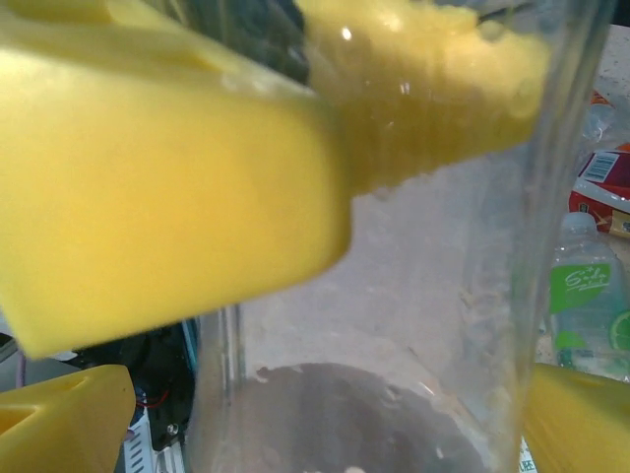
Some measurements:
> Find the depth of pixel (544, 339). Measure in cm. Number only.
34.7
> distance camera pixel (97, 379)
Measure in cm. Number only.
8.0
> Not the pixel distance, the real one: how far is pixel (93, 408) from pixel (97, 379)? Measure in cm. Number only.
0.6
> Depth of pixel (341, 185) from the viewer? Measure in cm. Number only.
3.7
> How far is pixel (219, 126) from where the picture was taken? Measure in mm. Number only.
34
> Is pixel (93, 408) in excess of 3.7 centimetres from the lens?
yes
